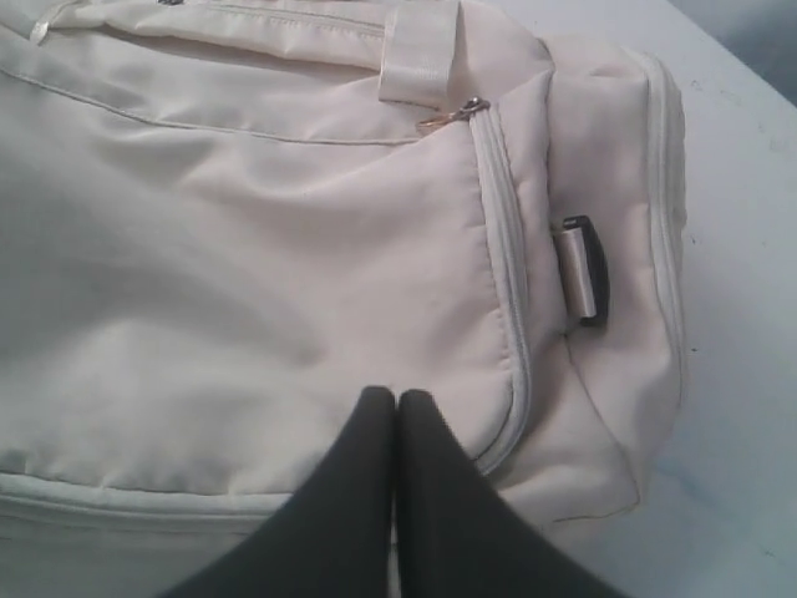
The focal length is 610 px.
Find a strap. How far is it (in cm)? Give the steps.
Pixel: (419, 28)
Opposite edges: (384, 48), (453, 55)
Span in pixels = √((453 - 384)² + (55 - 48)²) = 69 px
Physical span ≈ 4.1 cm
Depth = focal length × physical span / span in pixels = 610 × 4.1 / 69 = 36.2 cm
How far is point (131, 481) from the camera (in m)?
0.22
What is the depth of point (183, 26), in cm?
38.7
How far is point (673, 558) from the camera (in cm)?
36.8
